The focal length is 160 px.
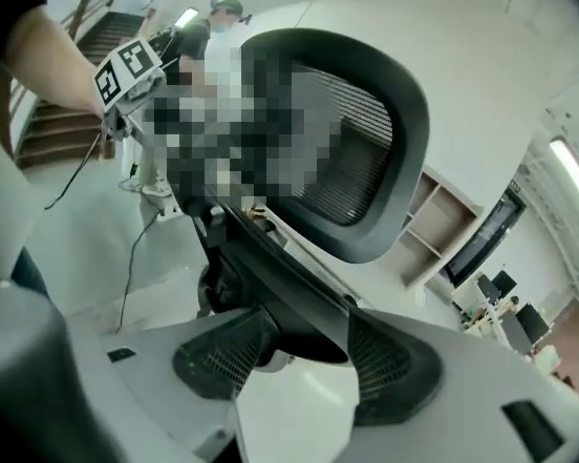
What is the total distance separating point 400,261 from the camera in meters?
0.844

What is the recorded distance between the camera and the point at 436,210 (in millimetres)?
661

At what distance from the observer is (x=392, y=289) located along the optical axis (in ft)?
2.419

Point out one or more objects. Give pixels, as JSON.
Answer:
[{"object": "bar", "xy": [278, 282]}, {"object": "mesh headrest", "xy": [341, 158]}]

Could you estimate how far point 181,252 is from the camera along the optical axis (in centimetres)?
85.8

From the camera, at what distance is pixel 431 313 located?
5.874 feet

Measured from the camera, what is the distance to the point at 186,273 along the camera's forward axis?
832 millimetres

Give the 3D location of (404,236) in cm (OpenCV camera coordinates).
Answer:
(68.6, 3.1, 80.9)

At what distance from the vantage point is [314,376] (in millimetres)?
682

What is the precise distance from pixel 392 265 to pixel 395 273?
5.9cm

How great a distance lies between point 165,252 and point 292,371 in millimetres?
964

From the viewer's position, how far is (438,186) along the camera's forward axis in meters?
0.621

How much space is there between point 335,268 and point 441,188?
734 millimetres

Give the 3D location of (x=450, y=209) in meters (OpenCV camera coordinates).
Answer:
(0.875, -0.123, 0.614)
